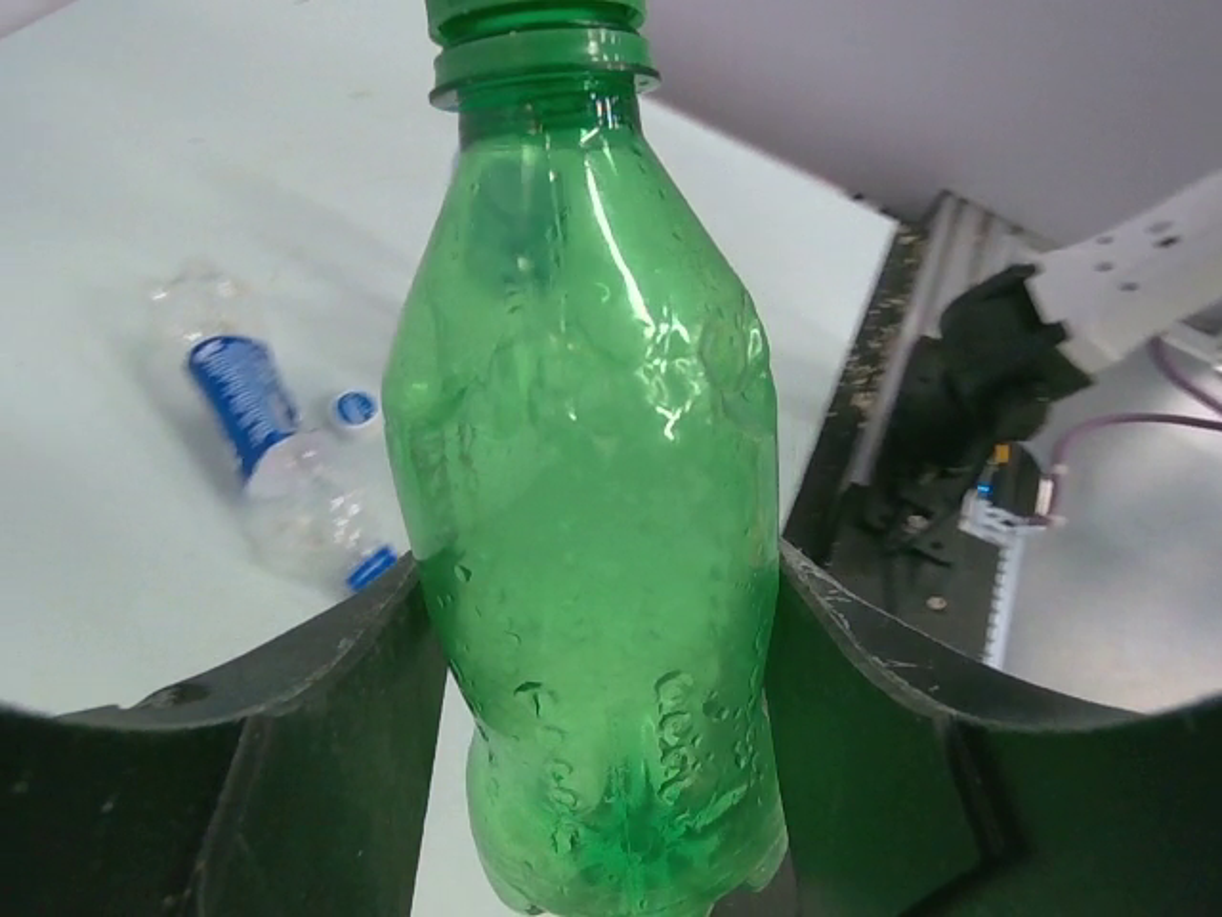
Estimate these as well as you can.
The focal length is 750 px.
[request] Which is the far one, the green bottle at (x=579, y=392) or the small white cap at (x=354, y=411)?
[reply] The small white cap.
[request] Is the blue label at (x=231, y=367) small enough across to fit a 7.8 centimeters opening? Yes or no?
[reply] Yes.
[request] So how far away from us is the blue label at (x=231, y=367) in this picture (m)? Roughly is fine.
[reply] 0.40 meters.
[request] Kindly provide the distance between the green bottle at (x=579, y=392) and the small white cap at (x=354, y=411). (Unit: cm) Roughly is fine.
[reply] 40 centimeters.
